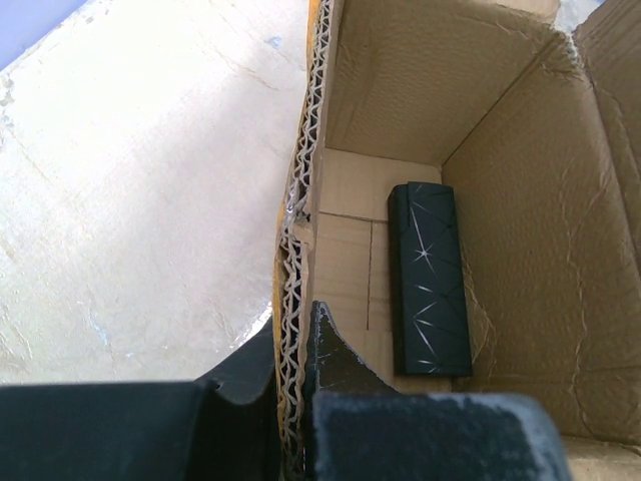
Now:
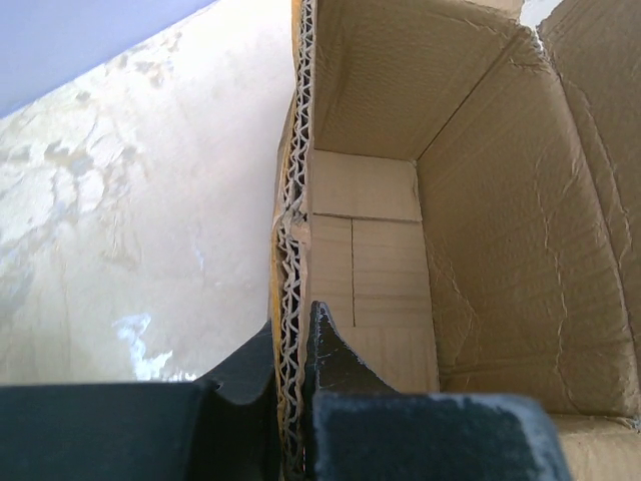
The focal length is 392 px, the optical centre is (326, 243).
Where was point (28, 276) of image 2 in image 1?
out of view
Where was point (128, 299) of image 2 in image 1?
hidden
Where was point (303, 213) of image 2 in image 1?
moved
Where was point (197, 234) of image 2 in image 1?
[91, 307]
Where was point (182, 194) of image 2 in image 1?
[62, 266]
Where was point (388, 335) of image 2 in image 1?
hidden
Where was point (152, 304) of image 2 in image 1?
hidden
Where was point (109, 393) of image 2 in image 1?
on the gripper
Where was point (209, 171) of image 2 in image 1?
[88, 232]
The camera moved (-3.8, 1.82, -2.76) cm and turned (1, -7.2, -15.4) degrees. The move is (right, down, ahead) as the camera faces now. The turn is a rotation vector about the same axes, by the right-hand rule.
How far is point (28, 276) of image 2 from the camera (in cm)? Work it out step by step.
Match in image 1: out of view, so can't triangulate
Depth ≈ 34.0 cm
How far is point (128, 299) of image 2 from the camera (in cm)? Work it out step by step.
Match in image 1: hidden, so can't triangulate
Depth ≈ 34.4 cm
